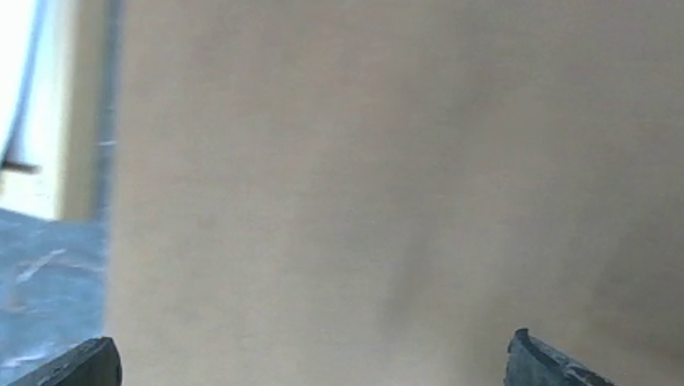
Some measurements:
[request] Any idea how far the board at column 543, row 124 is from the spot at pixel column 140, row 240?
[reply] Approximately 14.6 centimeters.
[request] Tell me the distance between the spot at pixel column 469, row 36 and the spot at pixel column 313, row 100.
[reply] Approximately 4.9 centimeters.
[request] Pick the nearer of the spot at pixel column 140, row 240 and the spot at pixel column 469, row 36.
[reply] The spot at pixel column 469, row 36.
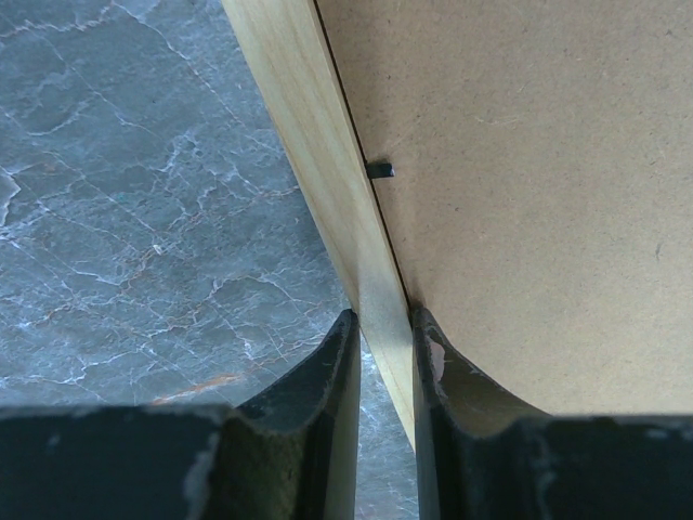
[request] Any idea how far the spot at pixel column 611, row 217 is from the light wood strip at column 328, row 163?
[reply] Approximately 8.1 centimeters.
[request] Tell me the distance between the spot at pixel column 573, row 73 and the spot at pixel column 569, row 222.
[reply] Approximately 4.3 centimeters.
[request] Pick the nearer of the spot at pixel column 296, row 278 and the light wood strip at column 328, row 163.
[reply] The light wood strip at column 328, row 163.
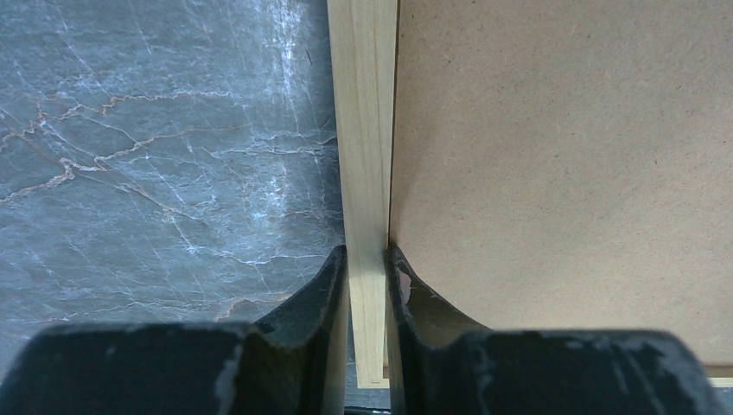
[request] Any idea how far the spot at pixel column 329, row 361 is from the light wood strip at column 363, row 130?
[reply] Approximately 6.9 centimeters.
[request] Tell me the distance between the spot at pixel column 106, row 279 and the spot at pixel column 20, row 95.
[reply] Approximately 9.8 centimeters.
[request] Pick the nearer of the spot at pixel column 329, row 361 and the light wood strip at column 363, row 130.
[reply] The spot at pixel column 329, row 361.
